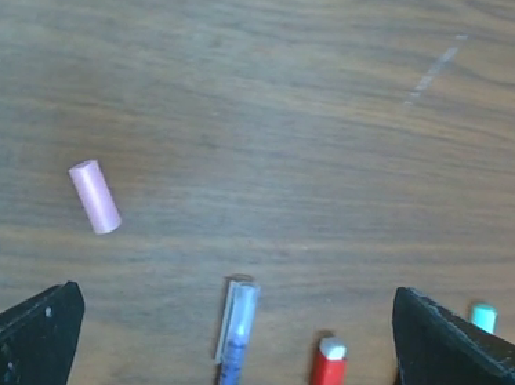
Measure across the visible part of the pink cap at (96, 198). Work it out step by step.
Real size ≈ 3.1 cm
Edge pixels: (82, 163), (109, 231)
Size in the image = √((109 − 82)² + (231 − 163)²) = 73 px
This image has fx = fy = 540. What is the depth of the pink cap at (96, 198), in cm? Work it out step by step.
Distance from the camera = focal length × real size / size in the image = 540 × 3.1 / 73 = 22.9 cm
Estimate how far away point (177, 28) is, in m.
0.229
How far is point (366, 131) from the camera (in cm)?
26.8
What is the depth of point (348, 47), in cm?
25.5
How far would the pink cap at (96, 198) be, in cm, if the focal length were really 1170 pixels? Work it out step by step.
Distance from the camera = focal length × real size / size in the image = 1170 × 3.1 / 73 = 49.7 cm
